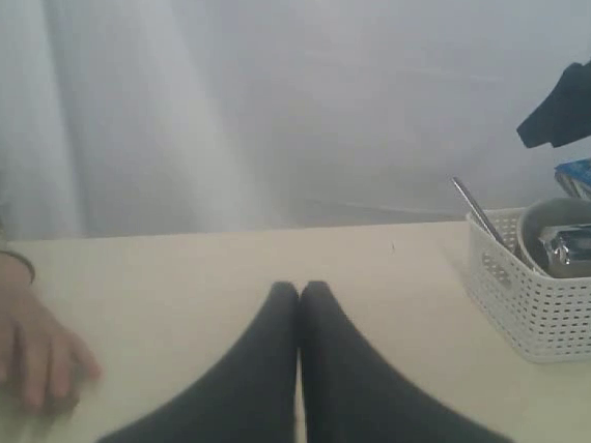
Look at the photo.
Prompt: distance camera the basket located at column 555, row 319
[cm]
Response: 43.5

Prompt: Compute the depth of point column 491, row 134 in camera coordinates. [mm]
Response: 856

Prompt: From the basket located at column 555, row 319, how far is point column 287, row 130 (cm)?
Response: 48.9

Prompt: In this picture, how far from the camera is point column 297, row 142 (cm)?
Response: 81.7

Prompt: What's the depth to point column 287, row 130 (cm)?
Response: 80.2

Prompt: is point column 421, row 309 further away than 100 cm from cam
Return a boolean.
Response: False

